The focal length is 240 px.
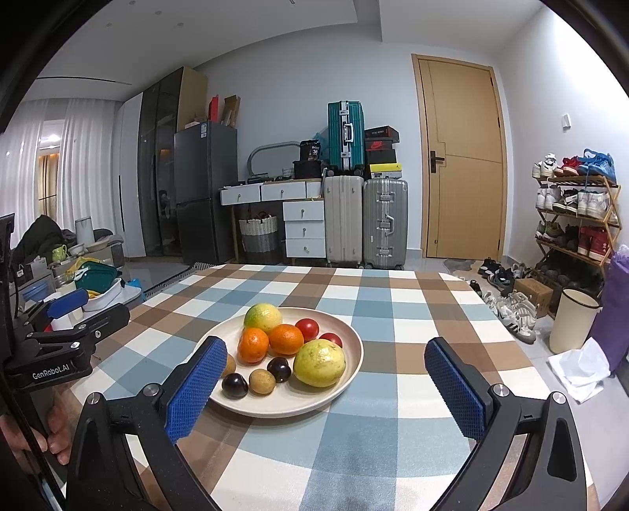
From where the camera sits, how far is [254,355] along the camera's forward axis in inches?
9.85

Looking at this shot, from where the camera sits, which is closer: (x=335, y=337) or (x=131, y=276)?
(x=335, y=337)

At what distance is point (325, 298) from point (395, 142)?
6.209 ft

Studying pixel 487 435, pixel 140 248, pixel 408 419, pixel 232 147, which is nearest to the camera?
pixel 487 435

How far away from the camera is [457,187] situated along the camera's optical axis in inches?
78.78

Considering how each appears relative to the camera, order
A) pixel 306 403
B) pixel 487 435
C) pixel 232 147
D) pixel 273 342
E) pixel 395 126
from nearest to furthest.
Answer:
pixel 487 435, pixel 306 403, pixel 273 342, pixel 395 126, pixel 232 147

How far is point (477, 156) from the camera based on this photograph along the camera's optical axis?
1.840m

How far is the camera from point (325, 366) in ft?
0.689

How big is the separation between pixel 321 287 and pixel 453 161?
218.6 cm

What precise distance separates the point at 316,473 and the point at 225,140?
263.1 cm

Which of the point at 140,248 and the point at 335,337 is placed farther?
the point at 140,248

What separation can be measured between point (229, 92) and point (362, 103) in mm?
1574

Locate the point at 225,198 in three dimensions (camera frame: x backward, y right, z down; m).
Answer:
(-1.979, -0.907, -0.672)

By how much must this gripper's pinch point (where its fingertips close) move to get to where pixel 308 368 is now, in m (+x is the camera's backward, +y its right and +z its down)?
(-0.081, -0.018, 0.052)

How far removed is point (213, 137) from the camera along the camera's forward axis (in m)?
1.852

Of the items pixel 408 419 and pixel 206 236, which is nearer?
pixel 408 419

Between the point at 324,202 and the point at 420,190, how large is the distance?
971 mm

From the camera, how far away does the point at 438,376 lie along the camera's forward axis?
0.089m

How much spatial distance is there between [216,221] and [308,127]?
51.03 inches

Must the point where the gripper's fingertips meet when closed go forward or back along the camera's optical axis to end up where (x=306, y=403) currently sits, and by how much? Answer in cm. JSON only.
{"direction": "forward", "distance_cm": 7.7}

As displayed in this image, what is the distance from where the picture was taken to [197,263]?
7.450 feet

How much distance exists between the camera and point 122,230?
2.502 metres

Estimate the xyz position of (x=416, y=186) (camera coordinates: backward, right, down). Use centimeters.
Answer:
(-209.7, 86.2, -82.4)

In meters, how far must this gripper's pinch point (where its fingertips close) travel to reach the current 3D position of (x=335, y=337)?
0.151

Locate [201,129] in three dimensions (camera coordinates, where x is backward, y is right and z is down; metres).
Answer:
(-1.780, -1.189, -1.360)

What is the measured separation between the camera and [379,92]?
1839 millimetres

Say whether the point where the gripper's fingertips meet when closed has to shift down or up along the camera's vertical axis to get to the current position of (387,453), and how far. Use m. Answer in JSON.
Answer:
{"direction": "down", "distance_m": 0.110}
